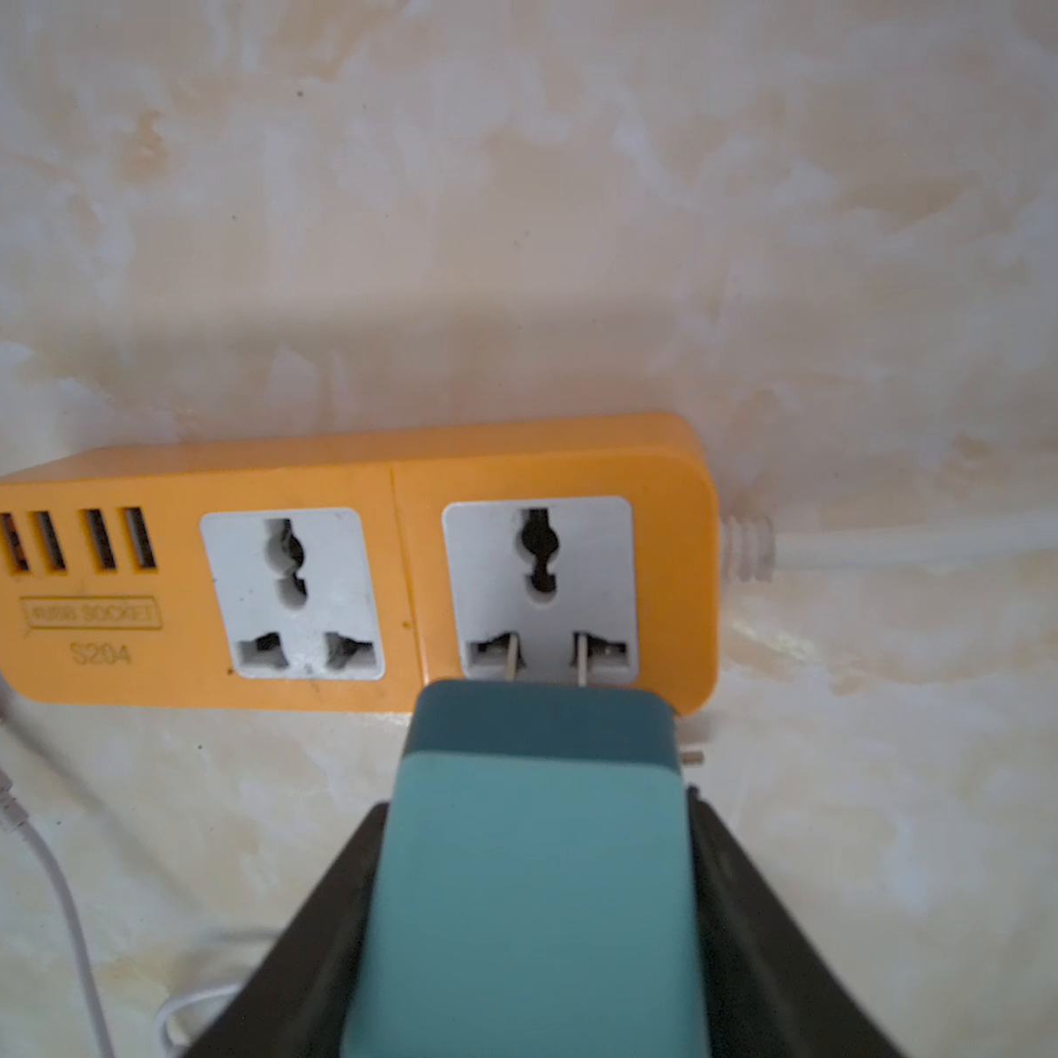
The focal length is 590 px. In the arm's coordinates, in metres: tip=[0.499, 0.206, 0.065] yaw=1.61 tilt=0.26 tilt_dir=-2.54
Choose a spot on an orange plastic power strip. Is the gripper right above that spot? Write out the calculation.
Orange plastic power strip: pixel (80, 548)
Spot straight below the gripper: (544, 844)
Offset right in the image ~ -0.094 m
Offset up in the image ~ 0.036 m
Image right, in the arm's axes = (cos(yaw), sin(yaw)) = (cos(1.61), sin(1.61)) = (-0.039, 0.999)
Image up, in the arm's axes = (-sin(yaw), cos(yaw)) = (-0.999, -0.039)
Move = offset right * image right + offset up * image up = -0.094 * (-0.039, 0.999) + 0.036 * (-0.999, -0.039) = (-0.032, -0.095) m
Goal = tip + move = (0.499, 0.206) + (-0.032, -0.095) = (0.467, 0.111) m
Distance to move = sqrt((-0.032)**2 + (-0.095)**2) = 0.100 m
Lined up (within 0.02 m)? 0.100 >= 0.02, so no
